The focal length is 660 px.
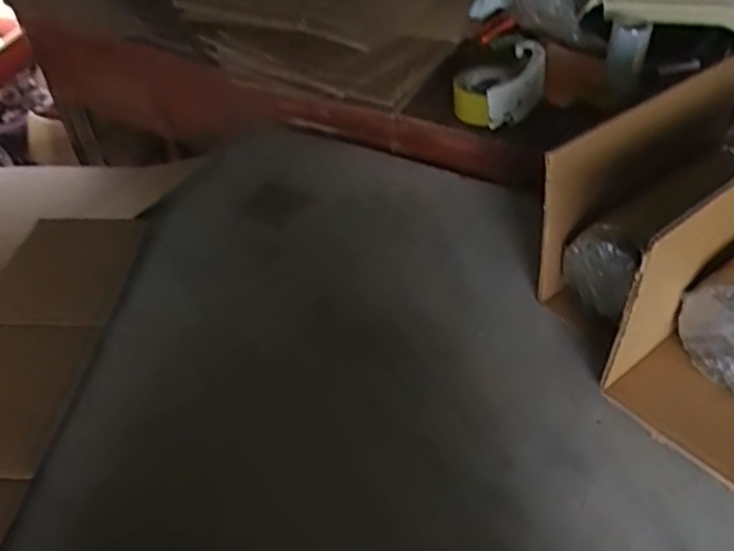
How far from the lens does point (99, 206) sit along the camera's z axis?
3.846 ft

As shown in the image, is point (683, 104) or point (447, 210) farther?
point (447, 210)

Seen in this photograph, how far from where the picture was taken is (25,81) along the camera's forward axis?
5.498ft

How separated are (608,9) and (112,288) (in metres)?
0.806

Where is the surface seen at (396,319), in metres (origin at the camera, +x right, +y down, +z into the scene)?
(0.032, 0.049, 0.732)

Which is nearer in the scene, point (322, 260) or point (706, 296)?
point (706, 296)

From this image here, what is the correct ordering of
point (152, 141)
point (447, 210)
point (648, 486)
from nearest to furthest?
point (648, 486) < point (447, 210) < point (152, 141)

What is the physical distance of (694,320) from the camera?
0.640 m

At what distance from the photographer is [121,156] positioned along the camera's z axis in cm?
143.7

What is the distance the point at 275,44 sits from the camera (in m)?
1.002

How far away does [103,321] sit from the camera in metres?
0.781

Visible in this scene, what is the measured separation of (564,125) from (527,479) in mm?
531

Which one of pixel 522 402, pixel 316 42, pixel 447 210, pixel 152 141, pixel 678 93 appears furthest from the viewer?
pixel 152 141

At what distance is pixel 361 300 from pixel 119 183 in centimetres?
62.9

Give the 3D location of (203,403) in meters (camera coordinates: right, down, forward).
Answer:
(-0.162, 0.127, 0.654)

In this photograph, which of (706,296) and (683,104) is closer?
(706,296)

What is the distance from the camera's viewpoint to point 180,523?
567 millimetres

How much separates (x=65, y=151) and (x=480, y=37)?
0.997 meters

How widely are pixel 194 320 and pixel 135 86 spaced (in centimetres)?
66.4

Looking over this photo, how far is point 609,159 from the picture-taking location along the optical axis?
0.731 meters

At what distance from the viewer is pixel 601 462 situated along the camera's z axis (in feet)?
2.002

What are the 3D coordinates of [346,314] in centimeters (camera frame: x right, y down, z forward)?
(-2.2, 4.2, 71.0)

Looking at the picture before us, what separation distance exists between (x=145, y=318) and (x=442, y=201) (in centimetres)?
42.4
